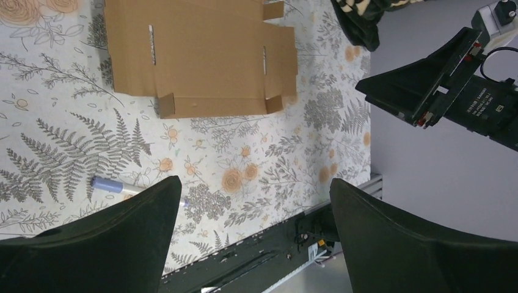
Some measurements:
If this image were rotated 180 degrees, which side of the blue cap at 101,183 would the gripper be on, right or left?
Left.
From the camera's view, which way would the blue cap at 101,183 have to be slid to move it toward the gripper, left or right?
Right.
